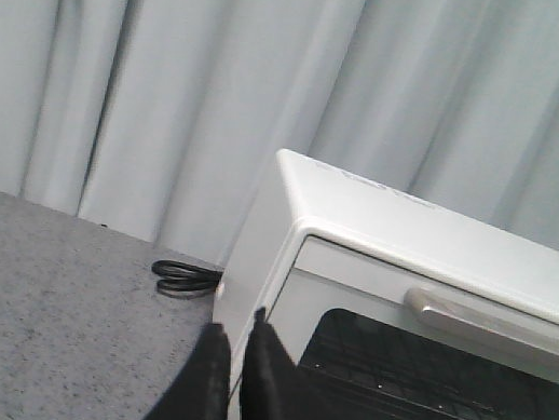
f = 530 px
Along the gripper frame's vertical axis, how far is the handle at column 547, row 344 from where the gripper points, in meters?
down: 0.126
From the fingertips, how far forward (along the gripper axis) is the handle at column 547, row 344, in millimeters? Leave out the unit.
188
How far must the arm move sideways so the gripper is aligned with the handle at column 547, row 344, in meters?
right: 0.197
